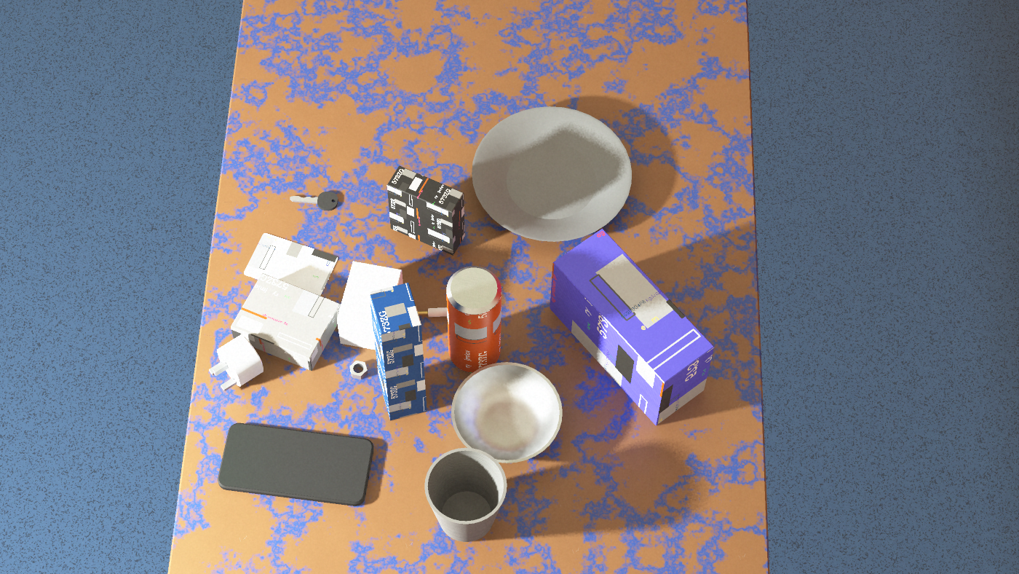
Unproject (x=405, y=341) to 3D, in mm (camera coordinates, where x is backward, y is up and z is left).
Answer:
(-1678, -50, 97)

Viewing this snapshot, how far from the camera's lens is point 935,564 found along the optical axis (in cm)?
262.8

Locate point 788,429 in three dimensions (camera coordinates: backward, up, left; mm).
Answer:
(-2729, -214, -420)

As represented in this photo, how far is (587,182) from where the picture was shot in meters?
1.952

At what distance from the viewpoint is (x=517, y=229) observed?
190.5 cm

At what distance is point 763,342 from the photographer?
2.800m

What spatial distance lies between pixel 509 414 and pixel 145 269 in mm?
1191

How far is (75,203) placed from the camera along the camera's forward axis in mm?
2908

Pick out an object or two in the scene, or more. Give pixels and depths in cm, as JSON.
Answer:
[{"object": "can", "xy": [474, 318], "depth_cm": 173.7}, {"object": "charger", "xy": [238, 362], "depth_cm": 180.1}]

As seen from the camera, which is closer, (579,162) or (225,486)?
(225,486)

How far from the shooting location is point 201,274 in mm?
2847

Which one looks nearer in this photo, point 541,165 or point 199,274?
point 541,165

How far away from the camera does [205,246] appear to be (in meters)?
2.872

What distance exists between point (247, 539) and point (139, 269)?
117.7cm

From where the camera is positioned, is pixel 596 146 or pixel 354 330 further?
pixel 596 146

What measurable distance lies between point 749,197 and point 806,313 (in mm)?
910

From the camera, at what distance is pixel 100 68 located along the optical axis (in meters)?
3.037

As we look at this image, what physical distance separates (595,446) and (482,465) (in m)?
0.133
